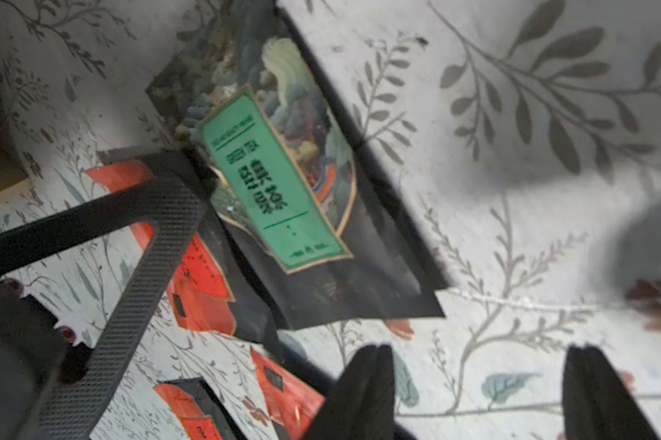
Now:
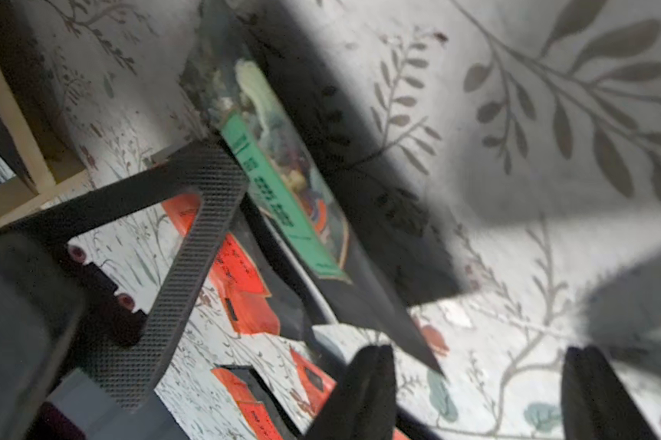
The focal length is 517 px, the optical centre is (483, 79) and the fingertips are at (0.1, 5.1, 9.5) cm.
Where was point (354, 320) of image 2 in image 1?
[320, 316]
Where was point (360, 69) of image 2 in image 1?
[345, 69]
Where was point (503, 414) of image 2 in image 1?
[462, 390]
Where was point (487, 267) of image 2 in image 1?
[453, 247]
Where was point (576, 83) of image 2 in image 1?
[535, 79]
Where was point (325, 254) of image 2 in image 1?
[319, 227]
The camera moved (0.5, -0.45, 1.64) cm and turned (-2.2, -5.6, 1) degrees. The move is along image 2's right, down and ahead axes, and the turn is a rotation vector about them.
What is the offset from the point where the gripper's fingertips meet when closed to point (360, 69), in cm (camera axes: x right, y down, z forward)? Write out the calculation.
Same point in image 1: (345, 69)
Lens distortion: small
With the camera's turn undone = (345, 69) rotated by (2.2, 5.6, -1) degrees = (397, 51)
Disparity in x = 397 - 360 = 37 px
Pixels from centre = 397 - 483 = -86 px
Depth = (focal length × move right - pixels from centre × move ahead) / disparity = (517 × 0.5 - (-86) × 1.64) / 37 = (258.5 - (-141.04)) / 37 = 399.54 / 37 = 10.8 cm
Right of the camera = (x - centre x) × depth / focal length = (360 - 483) × 10.8 / 517 = -2.6 cm
Down from the camera = (y - centre y) × depth / focal length = (69 - 79) × 10.8 / 517 = -0.2 cm
From the fingertips = (right, down, depth) - fingertips = (-2.6, -0.2, 10.8) - (0.1, 5.1, 9.5) = (-2.7, -5.3, 1.3) cm
Between the fingers? no
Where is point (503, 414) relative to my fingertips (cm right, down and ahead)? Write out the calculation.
Same point in image 1: (462, 390)
Lens distortion: small
With the camera's turn undone = (462, 390) rotated by (2.2, 5.6, -1) degrees = (518, 364)
Disparity in y = 364 - 414 = -50 px
Pixels from centre = 364 - 79 = 285 px
Depth = (focal length × move down - pixels from centre × move ahead) / disparity = (517 × (-0.45) - 285 × 1.64) / (-50) = (-232.65 - 467.4) / (-50) = -700.05 / (-50) = 14.0 cm
Right of the camera ≈ 0.6 cm
Down from the camera ≈ 8.5 cm
From the fingertips = (right, down, depth) - fingertips = (0.6, 8.5, 14.0) - (0.1, 5.1, 9.5) = (0.5, 3.4, 4.5) cm
Between the fingers? no
